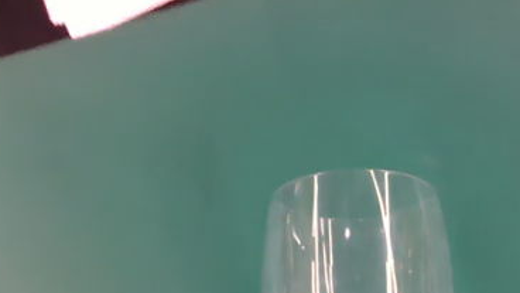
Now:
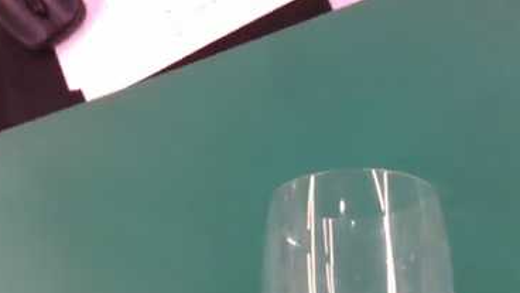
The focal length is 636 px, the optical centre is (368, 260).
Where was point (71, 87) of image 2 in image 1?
[53, 19]
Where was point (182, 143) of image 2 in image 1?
[173, 94]
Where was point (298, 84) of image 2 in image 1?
[295, 40]
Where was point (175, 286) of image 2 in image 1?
[165, 243]
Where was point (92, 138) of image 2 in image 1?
[77, 79]
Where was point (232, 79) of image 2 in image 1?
[226, 28]
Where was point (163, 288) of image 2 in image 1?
[152, 243]
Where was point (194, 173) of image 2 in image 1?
[184, 127]
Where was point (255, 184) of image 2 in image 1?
[246, 145]
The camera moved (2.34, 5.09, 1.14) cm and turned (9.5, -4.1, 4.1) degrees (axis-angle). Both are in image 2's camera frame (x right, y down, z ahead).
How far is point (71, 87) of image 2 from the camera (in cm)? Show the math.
Same point in image 1: (53, 19)
Lens distortion: small
Corrected for the turn = (53, 19) rotated by (-9.5, 4.1, -4.1) degrees = (108, 158)
Shift in y = 158 − 87 = 71 px
Pixels from centre = 158 − 260 = -102 px
Depth = (focal length × move down − pixels from centre × move ahead) / shift = (636 × 5.09 − (-102) × 1.14) / 71 = (3237.24 − (-116.28)) / 71 = 3353.52 / 71 = 47.2 cm
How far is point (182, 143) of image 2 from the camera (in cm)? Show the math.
Same point in image 1: (173, 94)
Lens distortion: small
Corrected for the turn = (173, 94) rotated by (-9.5, 4.1, -4.1) degrees = (219, 217)
Shift in y = 217 − 143 = 74 px
Pixels from centre = 217 − 260 = -43 px
Depth = (focal length × move down − pixels from centre × move ahead) / shift = (636 × 5.09 − (-43) × 1.14) / 74 = (3237.24 − (-49.02)) / 74 = 3286.26 / 74 = 44.4 cm
